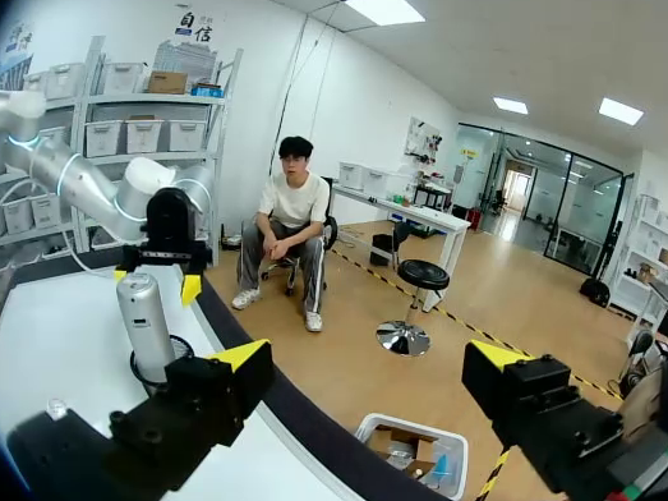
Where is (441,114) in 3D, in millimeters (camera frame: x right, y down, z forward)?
(2108, -2769, 4627)

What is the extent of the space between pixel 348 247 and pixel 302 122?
1575 mm

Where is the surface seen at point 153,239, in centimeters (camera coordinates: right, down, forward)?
(-26.1, -1.5, 32.4)

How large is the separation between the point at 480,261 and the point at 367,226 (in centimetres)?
185.3

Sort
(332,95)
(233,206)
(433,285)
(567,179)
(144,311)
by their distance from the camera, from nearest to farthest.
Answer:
(144,311) < (433,285) < (233,206) < (332,95) < (567,179)

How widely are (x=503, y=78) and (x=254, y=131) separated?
3.417 m

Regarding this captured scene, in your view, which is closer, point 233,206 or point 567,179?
point 233,206

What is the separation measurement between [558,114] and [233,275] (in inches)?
209.22

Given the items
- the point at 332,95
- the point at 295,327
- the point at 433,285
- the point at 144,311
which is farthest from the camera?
the point at 332,95

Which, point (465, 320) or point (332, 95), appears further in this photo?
point (332, 95)

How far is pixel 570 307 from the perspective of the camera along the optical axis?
7.740 ft

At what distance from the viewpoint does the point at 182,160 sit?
6.252 ft

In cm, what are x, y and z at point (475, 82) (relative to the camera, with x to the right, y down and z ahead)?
(216.1, -267.7, 320.0)

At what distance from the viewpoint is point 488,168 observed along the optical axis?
16.207 feet

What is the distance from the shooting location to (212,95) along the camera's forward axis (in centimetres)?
161.6

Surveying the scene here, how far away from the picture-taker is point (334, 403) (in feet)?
3.868

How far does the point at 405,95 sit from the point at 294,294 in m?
3.596

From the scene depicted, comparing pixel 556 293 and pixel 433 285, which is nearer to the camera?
pixel 433 285

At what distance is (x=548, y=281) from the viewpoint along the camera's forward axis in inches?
121.62

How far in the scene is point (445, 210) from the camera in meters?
4.787

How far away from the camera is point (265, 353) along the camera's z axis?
0.092 m

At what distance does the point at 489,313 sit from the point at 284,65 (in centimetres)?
322.2

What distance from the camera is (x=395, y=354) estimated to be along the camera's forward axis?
156.8 centimetres
